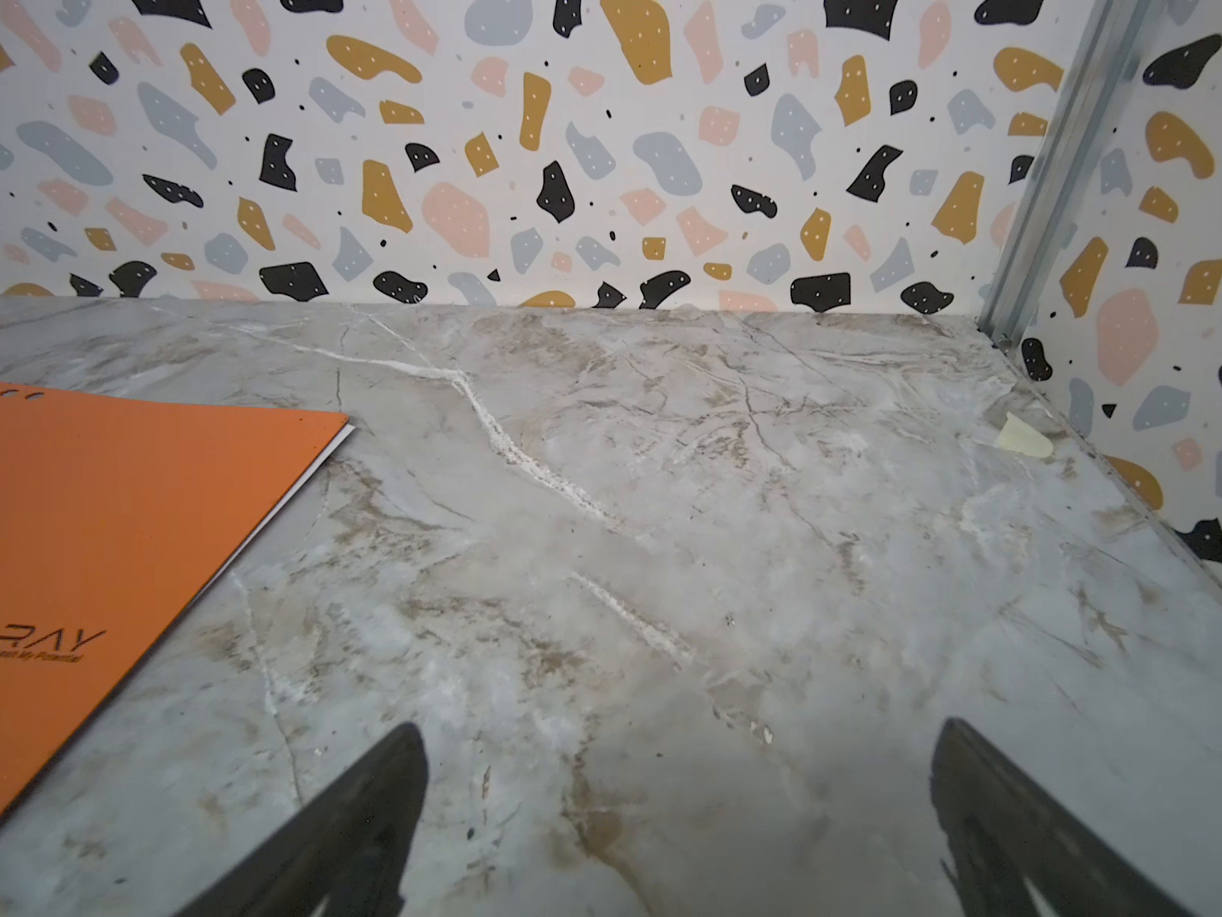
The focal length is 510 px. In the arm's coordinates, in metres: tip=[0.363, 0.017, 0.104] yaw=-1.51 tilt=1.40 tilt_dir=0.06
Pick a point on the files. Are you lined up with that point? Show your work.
Files: pixel (128, 528)
Going straight down, the gripper lands at: (670, 908)
Gap right in the picture ≈ -0.267 m
Gap up in the picture ≈ 0.137 m
Picture right, in the arm's axes = (cos(yaw), sin(yaw)) = (cos(-1.51), sin(-1.51)) = (0.061, -0.998)
Picture up, in the arm's axes = (-sin(yaw), cos(yaw)) = (0.998, 0.061)
Move = gap right × picture right + gap up × picture up = -0.267 × (0.061, -0.998) + 0.137 × (0.998, 0.061) = (0.120, 0.275) m
New position = tip + move = (0.363, 0.017) + (0.120, 0.275) = (0.483, 0.292) m
Distance to move = √(0.120² + 0.275²) = 0.300 m
Lined up (within 0.02 m)? 0.300 ≥ 0.02, so no
